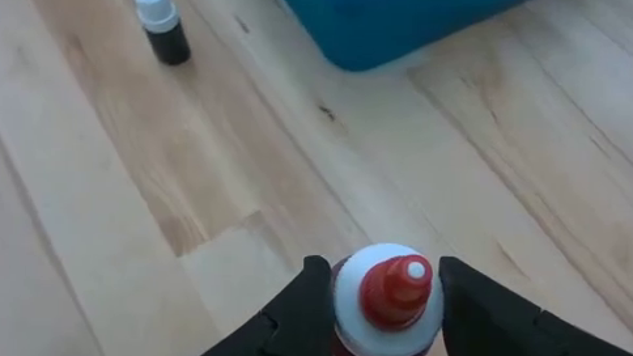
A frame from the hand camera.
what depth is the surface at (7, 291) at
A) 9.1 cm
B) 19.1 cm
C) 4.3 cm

B

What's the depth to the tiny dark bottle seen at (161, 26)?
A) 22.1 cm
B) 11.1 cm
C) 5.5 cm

A

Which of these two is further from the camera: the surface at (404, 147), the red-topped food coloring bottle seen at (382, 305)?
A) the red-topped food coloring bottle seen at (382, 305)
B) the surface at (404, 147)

B

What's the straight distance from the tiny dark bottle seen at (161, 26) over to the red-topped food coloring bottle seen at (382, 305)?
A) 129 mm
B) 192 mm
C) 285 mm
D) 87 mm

B

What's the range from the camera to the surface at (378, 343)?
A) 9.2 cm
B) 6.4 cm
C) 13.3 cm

A

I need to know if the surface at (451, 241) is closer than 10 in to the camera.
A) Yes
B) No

A

